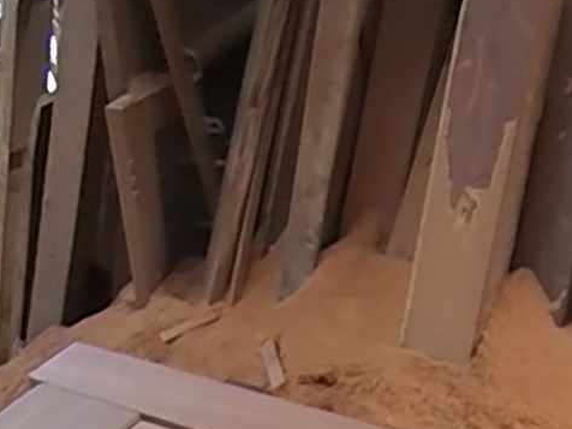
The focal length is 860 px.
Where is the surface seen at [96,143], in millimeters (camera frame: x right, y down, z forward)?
(-397, -149, 1844)

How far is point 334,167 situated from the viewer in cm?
141.1

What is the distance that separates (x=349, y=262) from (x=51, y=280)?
33.92 inches

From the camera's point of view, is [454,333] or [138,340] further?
[138,340]

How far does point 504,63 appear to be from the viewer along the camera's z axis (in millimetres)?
1152

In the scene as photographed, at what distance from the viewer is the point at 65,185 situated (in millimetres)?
1931

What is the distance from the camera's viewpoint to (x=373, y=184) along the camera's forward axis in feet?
4.814

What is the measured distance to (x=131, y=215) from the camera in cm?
159.9

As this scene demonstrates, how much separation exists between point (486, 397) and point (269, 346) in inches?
15.94

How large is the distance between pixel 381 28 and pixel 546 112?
36.6cm

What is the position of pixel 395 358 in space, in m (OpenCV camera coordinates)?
(0.164, 0.215, 1.265)

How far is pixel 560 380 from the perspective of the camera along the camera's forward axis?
1.129 m

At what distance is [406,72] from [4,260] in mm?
1358

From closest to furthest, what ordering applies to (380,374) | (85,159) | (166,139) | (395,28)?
(380,374) < (395,28) < (166,139) < (85,159)

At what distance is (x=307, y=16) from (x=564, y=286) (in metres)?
0.623

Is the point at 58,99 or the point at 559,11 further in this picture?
the point at 58,99

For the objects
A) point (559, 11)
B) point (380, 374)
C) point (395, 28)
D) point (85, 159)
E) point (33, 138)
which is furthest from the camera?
point (33, 138)

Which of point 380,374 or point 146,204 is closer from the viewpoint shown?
point 380,374

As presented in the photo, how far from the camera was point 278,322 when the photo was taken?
59.10 inches

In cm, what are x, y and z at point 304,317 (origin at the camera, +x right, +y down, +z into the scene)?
(3.2, 17.8, 147.1)

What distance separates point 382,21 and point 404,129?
0.179m

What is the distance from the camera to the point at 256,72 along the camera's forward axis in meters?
1.500

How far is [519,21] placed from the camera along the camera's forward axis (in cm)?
112.5
